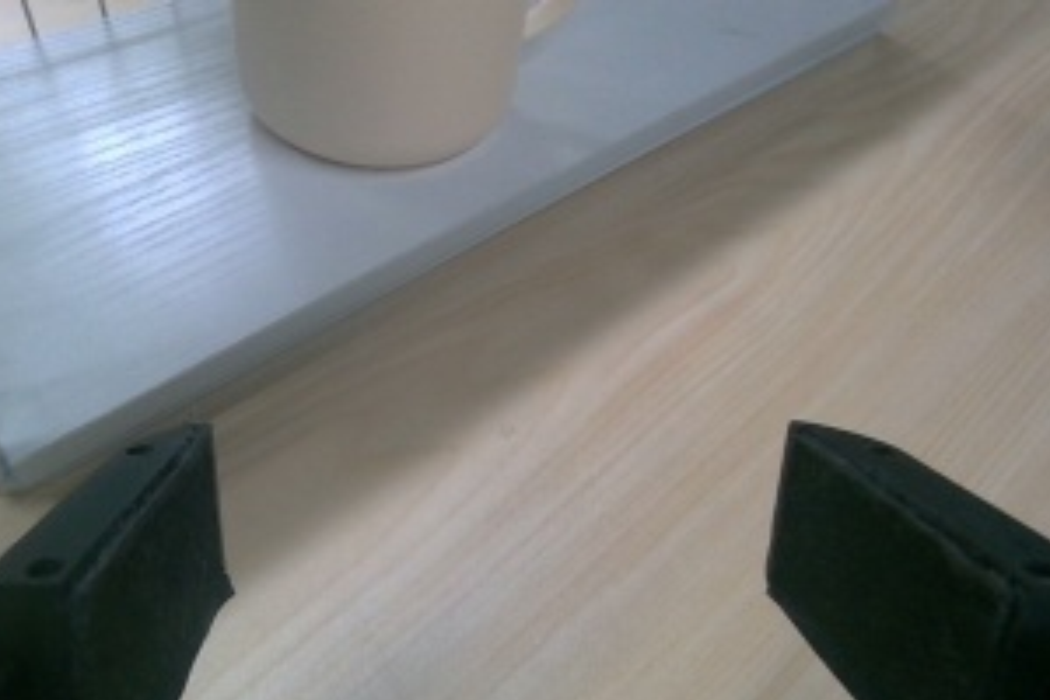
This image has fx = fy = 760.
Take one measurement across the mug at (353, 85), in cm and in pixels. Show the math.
Real span ~ 7.8 cm
Opposite edges: (243, 85), (512, 85)
Apparent span = 512 - 243 = 269 px
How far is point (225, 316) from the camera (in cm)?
18.4
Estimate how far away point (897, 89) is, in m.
0.314
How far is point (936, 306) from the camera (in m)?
0.235
